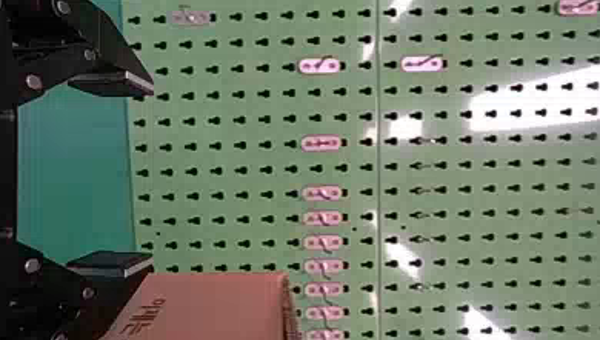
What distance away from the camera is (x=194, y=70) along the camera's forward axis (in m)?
0.635

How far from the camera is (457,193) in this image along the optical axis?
2.170 feet

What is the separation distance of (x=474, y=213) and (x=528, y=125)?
199mm

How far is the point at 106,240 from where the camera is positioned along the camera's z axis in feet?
2.163

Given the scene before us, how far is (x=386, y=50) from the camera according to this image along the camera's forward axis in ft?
2.086

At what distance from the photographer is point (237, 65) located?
2.152 ft

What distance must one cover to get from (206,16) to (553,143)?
716mm

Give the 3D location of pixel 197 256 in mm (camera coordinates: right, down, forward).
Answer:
(-207, 174, 665)

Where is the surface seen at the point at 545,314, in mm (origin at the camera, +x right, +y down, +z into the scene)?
(507, 299, 686)

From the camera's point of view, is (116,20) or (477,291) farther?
(477,291)

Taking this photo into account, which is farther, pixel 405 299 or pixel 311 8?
pixel 405 299

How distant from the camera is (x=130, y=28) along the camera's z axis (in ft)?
2.064

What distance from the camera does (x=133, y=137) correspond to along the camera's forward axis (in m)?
0.642

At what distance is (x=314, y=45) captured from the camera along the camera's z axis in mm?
632

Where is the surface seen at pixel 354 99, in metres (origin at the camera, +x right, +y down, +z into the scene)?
(0.105, -0.136, 0.643)

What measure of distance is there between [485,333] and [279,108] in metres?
0.633

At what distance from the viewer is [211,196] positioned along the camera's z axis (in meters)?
0.658

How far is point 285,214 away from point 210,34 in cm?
37.6

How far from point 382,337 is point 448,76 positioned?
544 mm

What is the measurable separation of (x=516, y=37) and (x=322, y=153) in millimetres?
447
